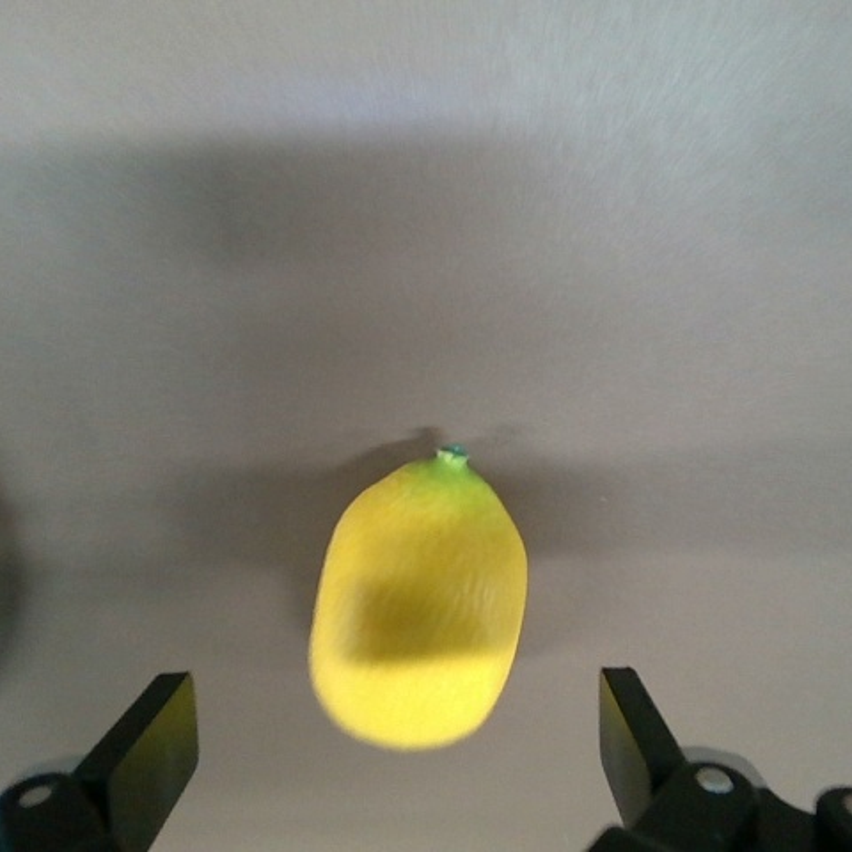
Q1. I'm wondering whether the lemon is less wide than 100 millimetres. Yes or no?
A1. yes

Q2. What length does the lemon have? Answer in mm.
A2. 90 millimetres

